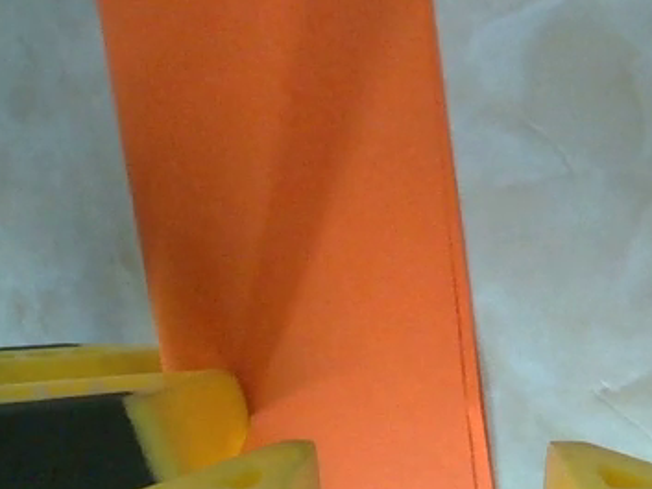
I'd like to know the distance between the spot at pixel <534, 458> and the spot at pixel <645, 447>. Measure in meters. Return JSON. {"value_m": 0.024}
More than 0.06 m between the camera and the spot at pixel <534, 458>? Return JSON. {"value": true}
Tell me: the spot at pixel <534, 441> or the spot at pixel <189, 353>, which is nearer the camera? Return JSON. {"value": "spot at pixel <534, 441>"}
What is the distance between the camera and the spot at pixel <575, 253> in meters? Return JSON. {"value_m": 0.120}
How much is the distance from the spot at pixel <189, 353> to the spot at pixel <534, 441> in meters? Return JSON. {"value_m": 0.103}
How far away from the viewer does the spot at pixel <545, 417> sit in meters? Return JSON. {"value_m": 0.132}
In this picture, how far from the camera is the spot at pixel <604, 408> in meters? Return JSON. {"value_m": 0.123}
What is the true 3D distance from the spot at pixel <545, 417> to the spot at pixel <604, 408> in meters? Return JSON. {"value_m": 0.013}
